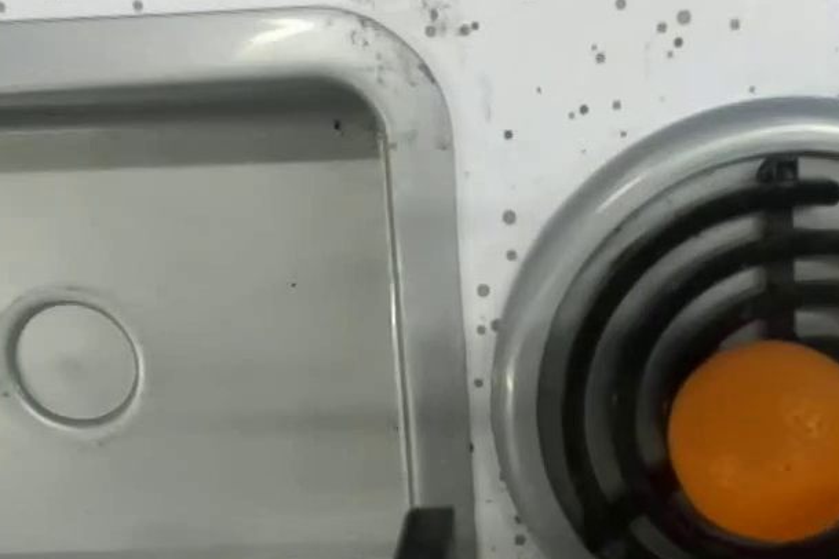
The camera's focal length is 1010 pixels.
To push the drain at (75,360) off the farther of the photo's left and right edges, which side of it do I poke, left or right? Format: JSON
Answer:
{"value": "left"}
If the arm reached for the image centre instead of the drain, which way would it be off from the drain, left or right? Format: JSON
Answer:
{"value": "right"}
